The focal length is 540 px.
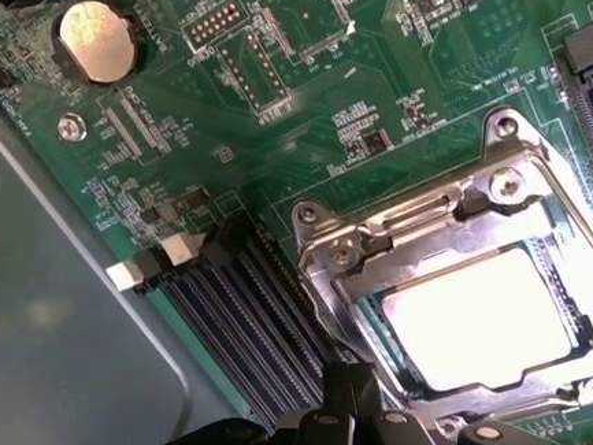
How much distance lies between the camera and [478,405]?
16.3cm

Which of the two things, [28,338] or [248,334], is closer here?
[28,338]

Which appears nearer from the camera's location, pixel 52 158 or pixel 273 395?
pixel 52 158

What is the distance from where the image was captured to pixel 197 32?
0.436ft

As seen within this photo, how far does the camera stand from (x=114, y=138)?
0.496ft

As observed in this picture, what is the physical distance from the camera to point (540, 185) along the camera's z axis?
0.425 feet

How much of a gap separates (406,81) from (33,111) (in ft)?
0.338

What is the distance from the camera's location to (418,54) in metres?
0.125

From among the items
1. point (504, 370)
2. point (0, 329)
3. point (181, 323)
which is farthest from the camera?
point (181, 323)

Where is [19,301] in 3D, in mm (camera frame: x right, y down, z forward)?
(-71, 20, 138)

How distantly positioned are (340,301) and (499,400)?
0.057 metres

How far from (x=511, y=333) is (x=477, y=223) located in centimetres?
3.6

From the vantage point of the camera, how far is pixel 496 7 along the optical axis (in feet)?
0.385

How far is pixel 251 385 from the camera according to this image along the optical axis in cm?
18.1

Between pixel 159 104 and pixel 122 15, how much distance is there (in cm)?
2.4

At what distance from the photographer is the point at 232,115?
14.1cm

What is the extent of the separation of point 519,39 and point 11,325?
13.9cm

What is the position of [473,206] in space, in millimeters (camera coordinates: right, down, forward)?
(45, -4, 137)

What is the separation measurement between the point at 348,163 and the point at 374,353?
60 millimetres

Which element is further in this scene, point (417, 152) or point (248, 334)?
point (248, 334)

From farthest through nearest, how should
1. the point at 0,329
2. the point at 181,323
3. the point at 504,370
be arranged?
the point at 181,323, the point at 504,370, the point at 0,329

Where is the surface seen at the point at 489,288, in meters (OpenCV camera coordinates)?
(0.051, 0.017, 0.142)

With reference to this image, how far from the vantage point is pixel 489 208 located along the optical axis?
13.4cm
